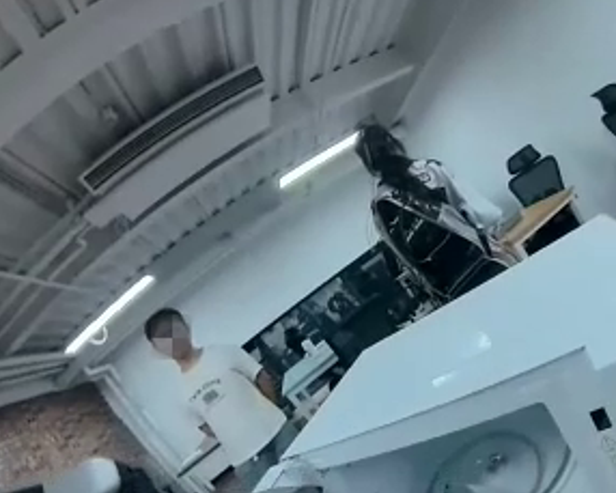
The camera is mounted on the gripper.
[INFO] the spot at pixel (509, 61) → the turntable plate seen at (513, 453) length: 11 feet
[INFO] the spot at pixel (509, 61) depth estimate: 8 feet
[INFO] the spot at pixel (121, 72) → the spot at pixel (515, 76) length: 10 feet
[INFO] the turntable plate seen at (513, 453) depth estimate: 1 foot
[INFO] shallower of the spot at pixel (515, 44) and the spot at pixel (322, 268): The spot at pixel (515, 44)
